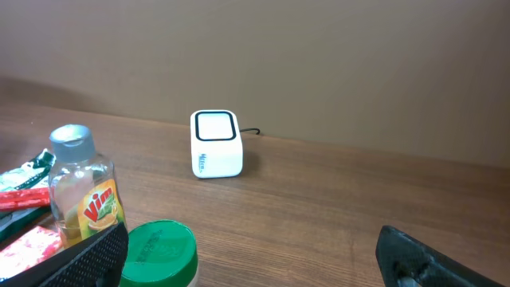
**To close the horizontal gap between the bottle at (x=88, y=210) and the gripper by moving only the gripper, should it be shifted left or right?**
left

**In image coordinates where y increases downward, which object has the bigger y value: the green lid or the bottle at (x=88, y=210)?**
the green lid

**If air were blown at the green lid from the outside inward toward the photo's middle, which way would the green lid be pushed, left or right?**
right

